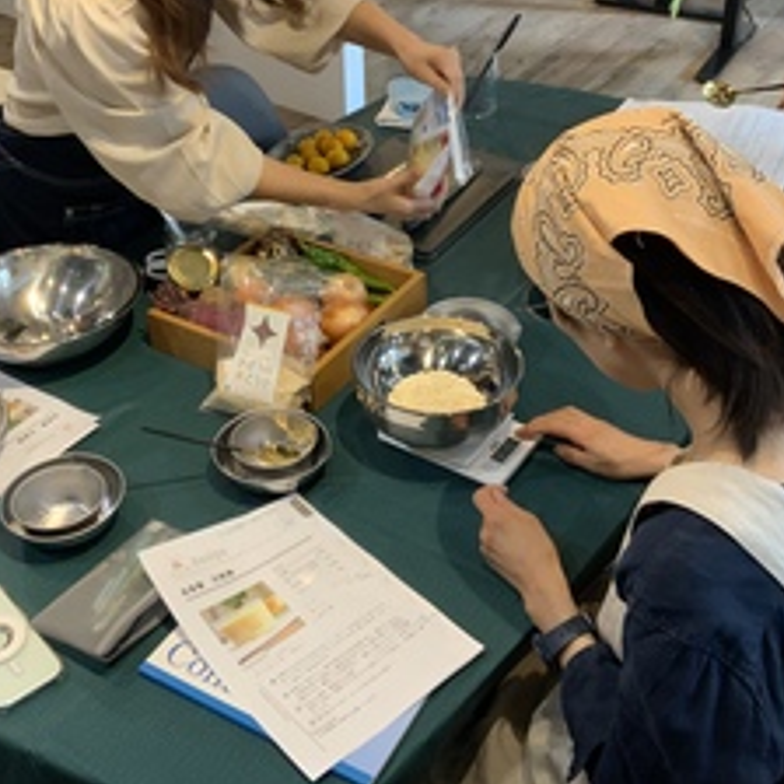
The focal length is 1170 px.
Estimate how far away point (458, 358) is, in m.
1.329
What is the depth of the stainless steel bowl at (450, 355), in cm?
137.0
